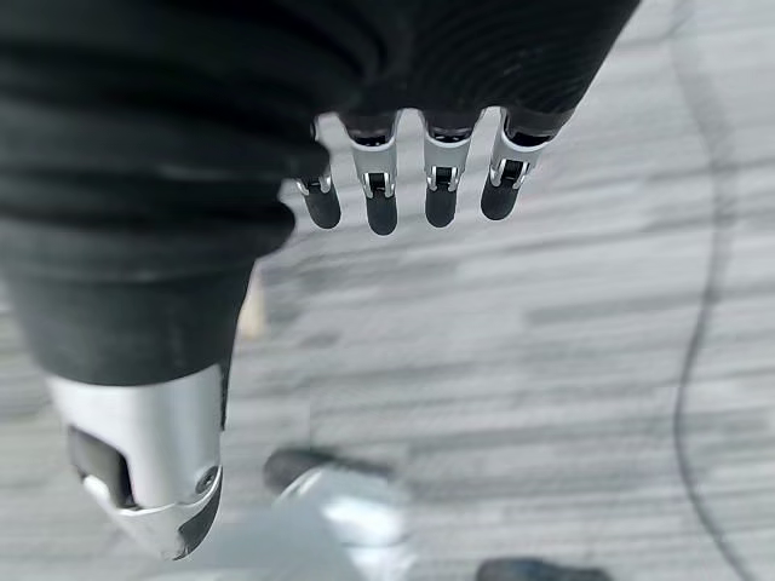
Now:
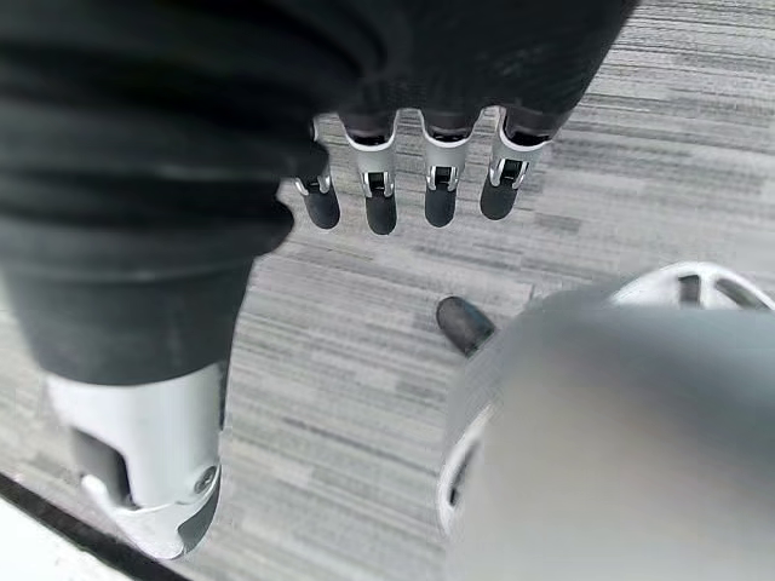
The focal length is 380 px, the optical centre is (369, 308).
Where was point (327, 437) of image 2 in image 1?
out of view
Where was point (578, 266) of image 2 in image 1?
[343, 371]
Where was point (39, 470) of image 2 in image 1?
out of view
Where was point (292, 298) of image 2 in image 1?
hidden
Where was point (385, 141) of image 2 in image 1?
on the gripper
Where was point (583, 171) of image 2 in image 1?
[326, 290]
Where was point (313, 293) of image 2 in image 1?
hidden
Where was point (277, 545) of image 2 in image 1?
out of view
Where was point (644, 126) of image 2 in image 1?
[361, 243]
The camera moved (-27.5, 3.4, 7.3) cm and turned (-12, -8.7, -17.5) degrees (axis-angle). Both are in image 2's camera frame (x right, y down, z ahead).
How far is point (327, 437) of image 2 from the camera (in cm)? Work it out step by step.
Match in image 1: out of view, so can't triangulate
Depth ≈ 67.2 cm
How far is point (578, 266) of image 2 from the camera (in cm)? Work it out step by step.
Match in image 1: (343, 371)
Lens distortion: small
Corrected for the turn = (343, 371) rotated by (12, 8.7, 17.5) degrees = (395, 290)
Shift in x = 395 - 578 = -183 px
Pixels from centre = 395 - 369 = 26 px
Depth = (focal length × move right - pixels from centre × move ahead) / shift = (380 × (-27.5) - 26 × 7.3) / (-183) = (-10450 - 189.8) / (-183) = -10639.8 / (-183) = 58.1 cm
